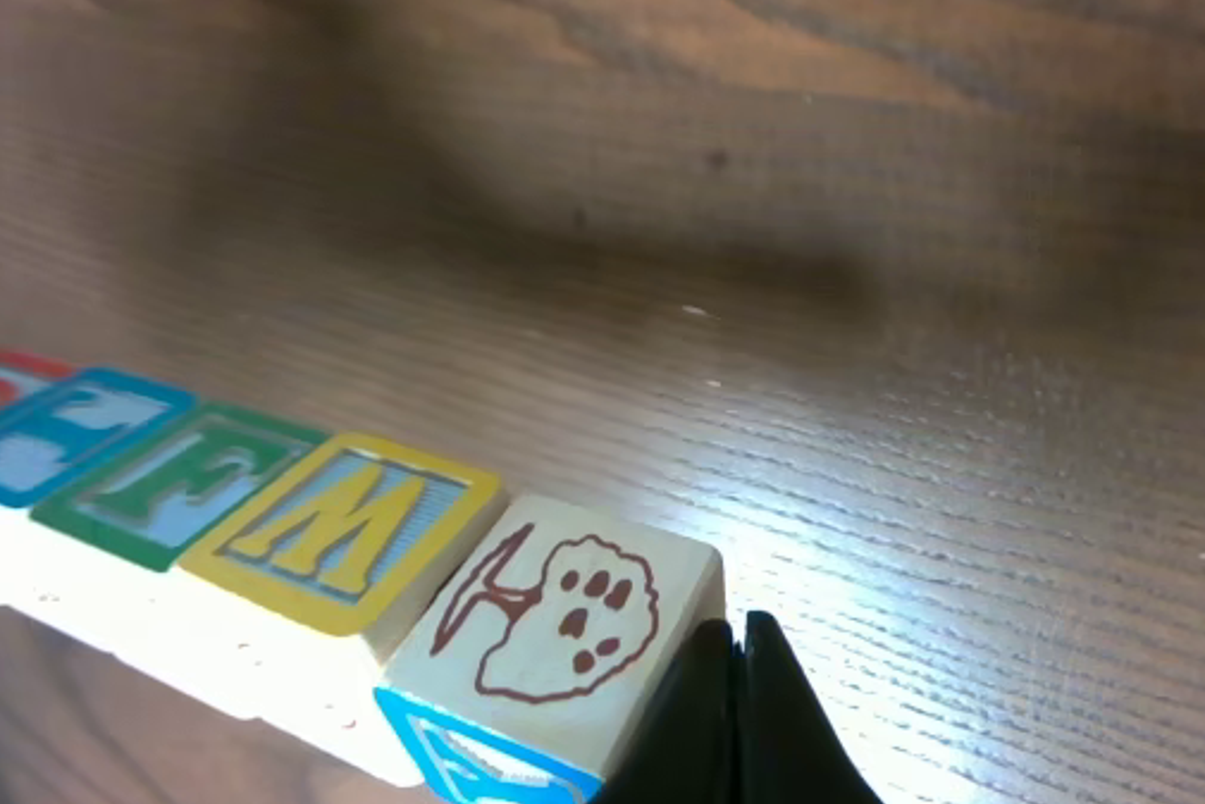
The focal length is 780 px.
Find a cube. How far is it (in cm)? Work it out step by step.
Location: (330, 557)
Endpoints: (282, 726), (370, 438)
Size in pixels = √((370 - 282)² + (726 - 438)²) = 301 px
Real size ≈ 4.3 cm
Depth = focal length × real size / size in pixels = 780 × 4.3 / 301 = 11.1 cm
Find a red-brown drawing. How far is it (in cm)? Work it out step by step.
Location: (581, 631)
Endpoints: (492, 693), (611, 544)
Size in pixels = √((611 - 492)² + (693 - 544)²) = 191 px
Real size ≈ 2.3 cm
Depth = focal length × real size / size in pixels = 780 × 2.3 / 191 = 9.4 cm
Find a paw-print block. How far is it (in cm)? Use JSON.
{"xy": [526, 666], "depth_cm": 9.0}
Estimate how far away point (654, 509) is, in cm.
18.8
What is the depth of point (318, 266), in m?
0.217
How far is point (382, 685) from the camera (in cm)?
9.0
